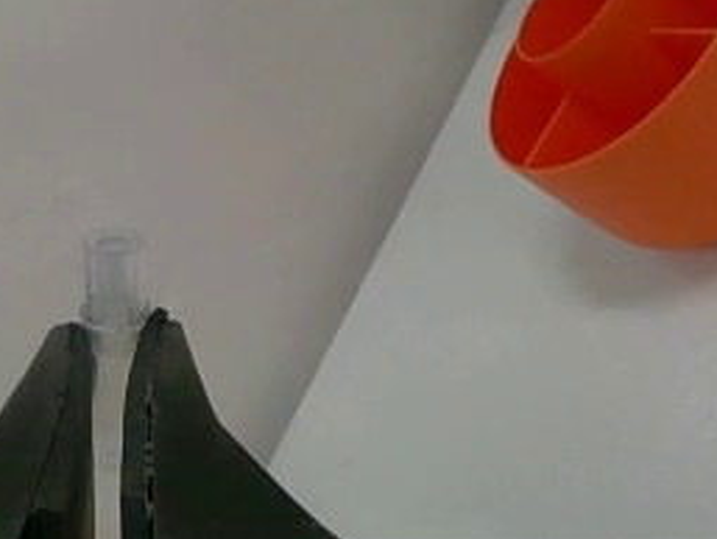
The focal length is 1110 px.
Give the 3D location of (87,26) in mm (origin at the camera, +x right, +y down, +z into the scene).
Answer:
(-185, -167, 732)

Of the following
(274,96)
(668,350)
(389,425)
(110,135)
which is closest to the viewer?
(668,350)

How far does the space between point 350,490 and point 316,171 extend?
244mm

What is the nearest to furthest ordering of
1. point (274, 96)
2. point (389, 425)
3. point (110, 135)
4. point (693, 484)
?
point (693, 484) → point (389, 425) → point (110, 135) → point (274, 96)

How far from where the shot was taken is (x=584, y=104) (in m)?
0.513

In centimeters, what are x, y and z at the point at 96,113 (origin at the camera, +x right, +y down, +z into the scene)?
(-17.9, -10.7, 73.7)

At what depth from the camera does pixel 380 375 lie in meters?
0.712

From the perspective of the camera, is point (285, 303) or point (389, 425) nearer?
point (389, 425)

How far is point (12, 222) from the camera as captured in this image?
715 millimetres

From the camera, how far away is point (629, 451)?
51.5 cm

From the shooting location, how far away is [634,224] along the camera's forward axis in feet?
1.686

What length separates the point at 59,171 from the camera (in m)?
0.728

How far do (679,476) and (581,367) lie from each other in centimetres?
9.3

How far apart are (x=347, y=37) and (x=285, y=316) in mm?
210

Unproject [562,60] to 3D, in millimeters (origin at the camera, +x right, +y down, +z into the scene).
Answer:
(86, -91, 492)

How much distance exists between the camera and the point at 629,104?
0.506 meters

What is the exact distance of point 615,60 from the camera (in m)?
0.489

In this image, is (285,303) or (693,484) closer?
(693,484)

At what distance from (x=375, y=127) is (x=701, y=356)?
372 mm

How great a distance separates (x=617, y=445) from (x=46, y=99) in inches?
16.77

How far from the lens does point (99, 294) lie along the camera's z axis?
0.139 metres

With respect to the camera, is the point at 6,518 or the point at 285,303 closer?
the point at 6,518

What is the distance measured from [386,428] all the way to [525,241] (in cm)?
13.7
